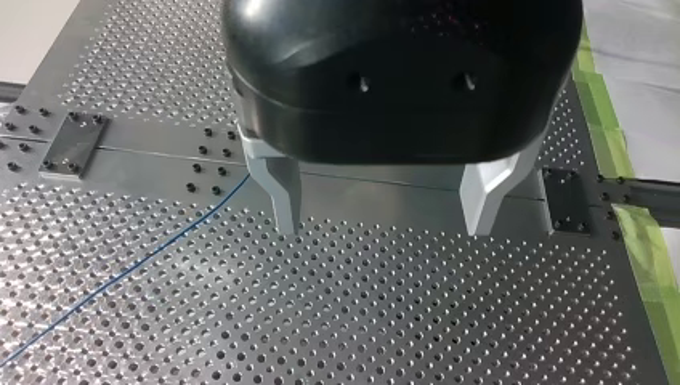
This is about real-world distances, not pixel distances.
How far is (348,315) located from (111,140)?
374 millimetres

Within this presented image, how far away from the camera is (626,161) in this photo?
68.7cm

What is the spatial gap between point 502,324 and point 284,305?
0.780 feet

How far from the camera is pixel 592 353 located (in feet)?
1.718

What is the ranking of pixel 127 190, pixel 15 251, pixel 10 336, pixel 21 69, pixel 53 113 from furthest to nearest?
pixel 21 69 → pixel 53 113 → pixel 127 190 → pixel 15 251 → pixel 10 336

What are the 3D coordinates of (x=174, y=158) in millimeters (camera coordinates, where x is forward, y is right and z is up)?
(614, -216, 63)

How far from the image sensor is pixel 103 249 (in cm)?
53.7

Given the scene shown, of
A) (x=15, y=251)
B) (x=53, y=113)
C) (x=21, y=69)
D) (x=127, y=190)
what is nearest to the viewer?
(x=15, y=251)

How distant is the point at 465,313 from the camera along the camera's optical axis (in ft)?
1.760

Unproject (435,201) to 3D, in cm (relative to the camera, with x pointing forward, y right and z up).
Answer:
(61.7, 11.4, 0.8)

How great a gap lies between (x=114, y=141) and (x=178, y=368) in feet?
1.010

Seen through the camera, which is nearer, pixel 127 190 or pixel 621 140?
pixel 127 190

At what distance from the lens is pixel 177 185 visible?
1.944ft

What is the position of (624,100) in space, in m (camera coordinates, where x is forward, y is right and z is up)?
(0.760, 0.434, 0.167)

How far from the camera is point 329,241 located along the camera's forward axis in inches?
22.42

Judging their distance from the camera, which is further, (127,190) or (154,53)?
(154,53)

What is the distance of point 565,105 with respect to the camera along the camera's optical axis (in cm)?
73.9

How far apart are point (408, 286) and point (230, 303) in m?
0.195

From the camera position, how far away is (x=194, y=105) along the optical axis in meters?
0.667

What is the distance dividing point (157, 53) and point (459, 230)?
1.637 feet

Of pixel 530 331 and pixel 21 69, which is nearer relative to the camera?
pixel 530 331

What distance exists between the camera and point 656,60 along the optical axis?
2.728 ft

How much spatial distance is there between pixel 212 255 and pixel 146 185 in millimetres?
129
